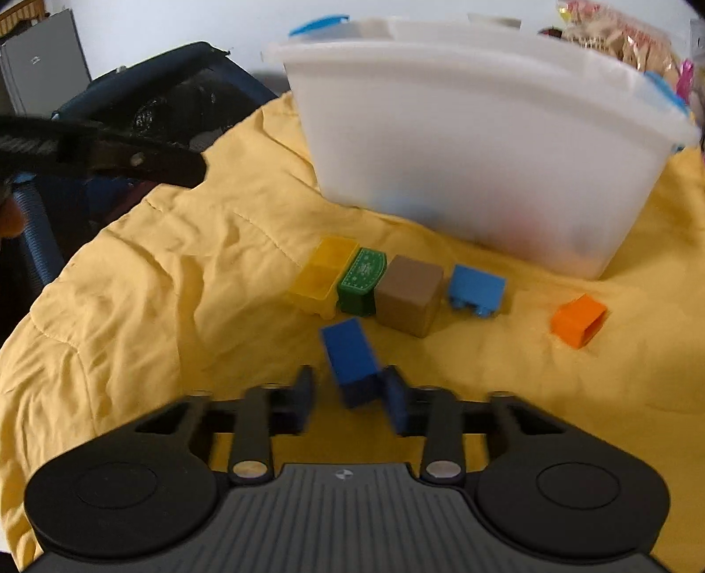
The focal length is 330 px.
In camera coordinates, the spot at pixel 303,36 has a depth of 19.9 cm.
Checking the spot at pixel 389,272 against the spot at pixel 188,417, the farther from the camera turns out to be the spot at pixel 389,272.
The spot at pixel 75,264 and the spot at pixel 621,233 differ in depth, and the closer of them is the spot at pixel 621,233.
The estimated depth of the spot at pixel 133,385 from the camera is 17.0 cm.
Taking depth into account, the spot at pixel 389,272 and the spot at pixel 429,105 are 9.8 cm apart.
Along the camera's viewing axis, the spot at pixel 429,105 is 16.2 cm out.
